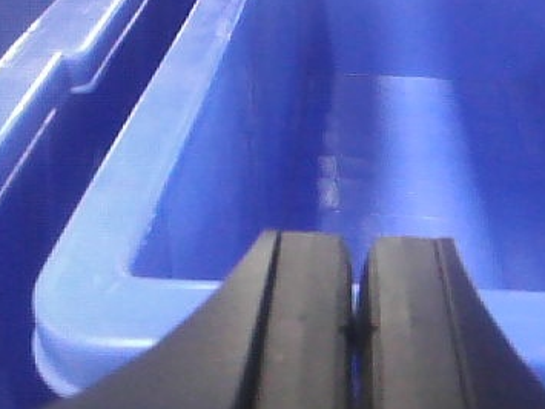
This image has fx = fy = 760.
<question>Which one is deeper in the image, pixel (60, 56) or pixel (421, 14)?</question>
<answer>pixel (421, 14)</answer>
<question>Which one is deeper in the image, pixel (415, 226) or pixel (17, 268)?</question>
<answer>pixel (415, 226)</answer>
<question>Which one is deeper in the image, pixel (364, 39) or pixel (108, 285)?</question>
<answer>pixel (364, 39)</answer>
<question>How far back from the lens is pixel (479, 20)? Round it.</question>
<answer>56cm</answer>
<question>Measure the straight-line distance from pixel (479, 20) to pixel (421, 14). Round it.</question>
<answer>4cm</answer>
